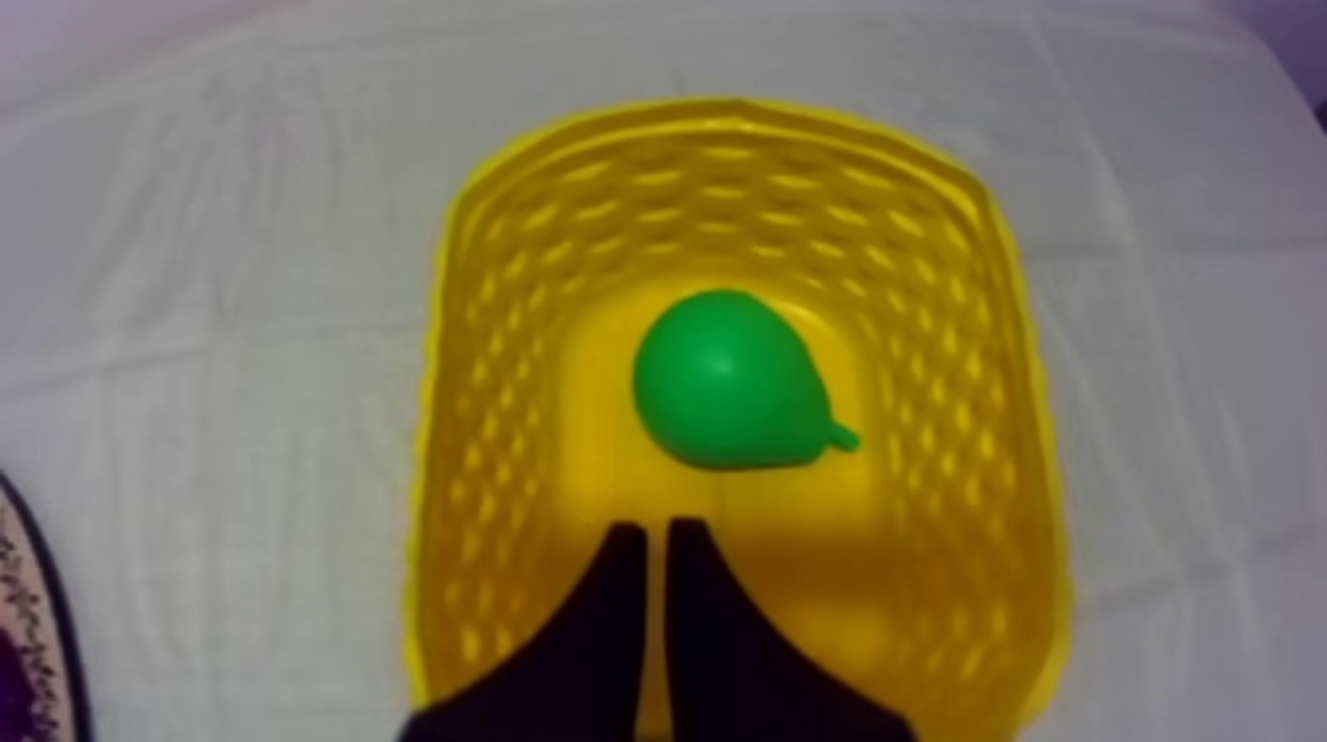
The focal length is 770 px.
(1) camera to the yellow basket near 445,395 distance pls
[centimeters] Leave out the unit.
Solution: 20.6
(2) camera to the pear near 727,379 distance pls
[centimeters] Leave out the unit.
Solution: 24.9
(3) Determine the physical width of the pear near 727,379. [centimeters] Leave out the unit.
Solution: 6.1
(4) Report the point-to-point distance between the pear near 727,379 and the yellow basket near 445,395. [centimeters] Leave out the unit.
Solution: 9.1
